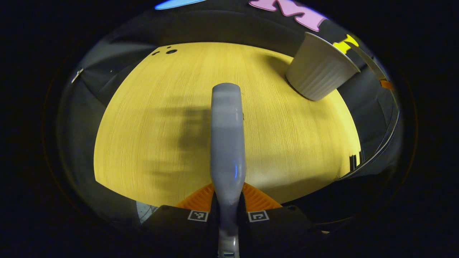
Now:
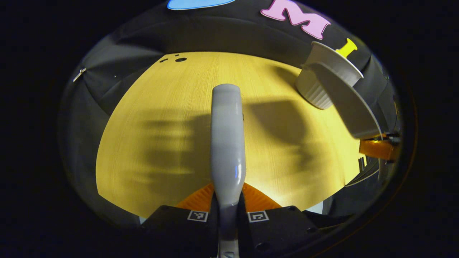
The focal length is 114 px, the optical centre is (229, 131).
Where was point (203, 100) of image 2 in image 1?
[185, 91]
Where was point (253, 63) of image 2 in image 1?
[244, 53]
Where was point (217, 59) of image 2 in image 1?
[208, 49]
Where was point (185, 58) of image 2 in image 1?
[176, 50]
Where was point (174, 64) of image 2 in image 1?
[165, 56]
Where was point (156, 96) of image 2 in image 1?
[145, 89]
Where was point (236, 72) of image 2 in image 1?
[223, 62]
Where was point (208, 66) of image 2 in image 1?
[197, 57]
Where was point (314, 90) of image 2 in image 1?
[303, 80]
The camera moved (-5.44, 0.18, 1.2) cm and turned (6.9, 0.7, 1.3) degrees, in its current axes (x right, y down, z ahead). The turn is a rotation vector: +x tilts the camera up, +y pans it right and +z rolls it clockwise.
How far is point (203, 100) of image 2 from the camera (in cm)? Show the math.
Match in image 1: (185, 91)
Lens distortion: too large to triangulate
Estimated depth ≈ 25.6 cm
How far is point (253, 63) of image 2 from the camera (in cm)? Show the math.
Match in image 1: (244, 53)
Lens distortion: too large to triangulate
Estimated depth ≈ 40.5 cm
